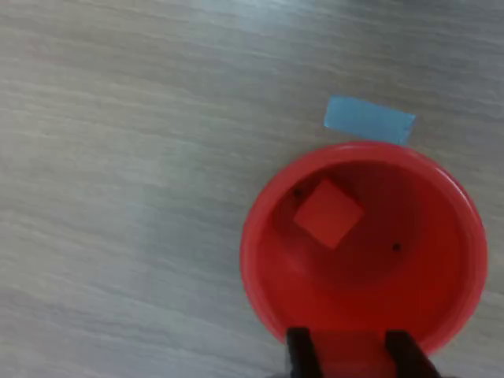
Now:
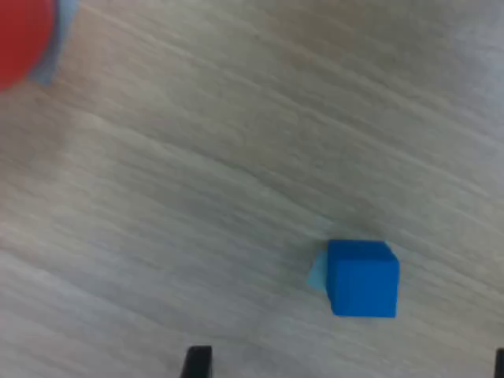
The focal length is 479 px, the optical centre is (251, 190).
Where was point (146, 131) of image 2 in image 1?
[499, 289]
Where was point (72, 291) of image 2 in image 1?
out of view
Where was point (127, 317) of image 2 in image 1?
out of view
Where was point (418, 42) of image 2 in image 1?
out of view
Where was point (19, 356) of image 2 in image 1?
out of view
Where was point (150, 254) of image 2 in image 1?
out of view
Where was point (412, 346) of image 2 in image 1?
out of view
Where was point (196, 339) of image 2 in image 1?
out of view
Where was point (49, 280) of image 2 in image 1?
out of view
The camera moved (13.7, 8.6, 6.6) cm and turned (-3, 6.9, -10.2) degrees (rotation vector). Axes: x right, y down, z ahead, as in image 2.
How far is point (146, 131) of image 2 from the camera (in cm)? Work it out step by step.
In image 1: (499, 289)
Lens distortion: small
Corrected for the turn = (499, 289) rotated by (3, -6.9, 10.2) degrees = (410, 294)
Parallax in x = 410 - 146 = 264 px
Pixels from centre = 410 - 251 = 159 px
Depth = (focal length · move right - pixels from centre · move ahead) / parallax = (479 · 13.7 - 159 · 6.6) / 264 = (6562.3 - 1049.4) / 264 = 5512.9 / 264 = 20.9 cm
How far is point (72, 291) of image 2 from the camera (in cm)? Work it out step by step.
In image 1: out of view, so can't triangulate
Depth by eye ≈ 23.2 cm
